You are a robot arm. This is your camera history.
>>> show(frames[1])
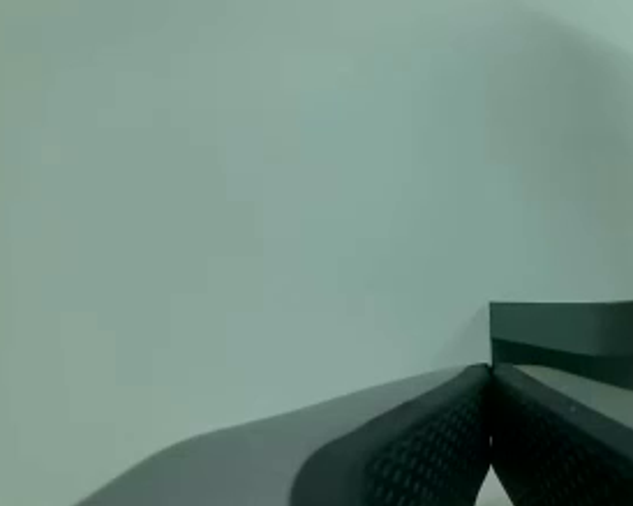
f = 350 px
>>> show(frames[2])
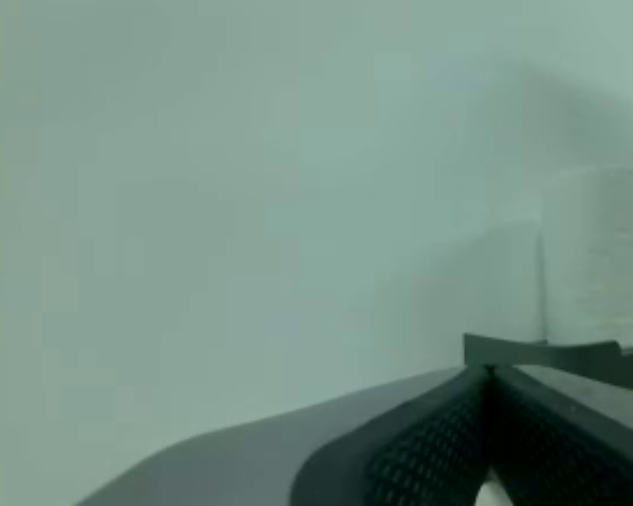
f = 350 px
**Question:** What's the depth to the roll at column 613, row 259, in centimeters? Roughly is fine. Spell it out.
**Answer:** Fourteen centimetres

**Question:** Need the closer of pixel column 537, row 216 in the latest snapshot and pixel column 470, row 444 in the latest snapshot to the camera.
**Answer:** Pixel column 470, row 444 in the latest snapshot

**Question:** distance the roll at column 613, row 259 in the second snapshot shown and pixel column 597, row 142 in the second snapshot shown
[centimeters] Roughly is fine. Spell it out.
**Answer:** Fifteen centimetres

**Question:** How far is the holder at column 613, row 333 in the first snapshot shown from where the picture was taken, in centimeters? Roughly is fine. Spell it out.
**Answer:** Ten centimetres

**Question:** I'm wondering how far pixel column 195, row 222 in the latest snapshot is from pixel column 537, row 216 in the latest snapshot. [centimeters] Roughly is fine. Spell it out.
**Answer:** Twenty-two centimetres

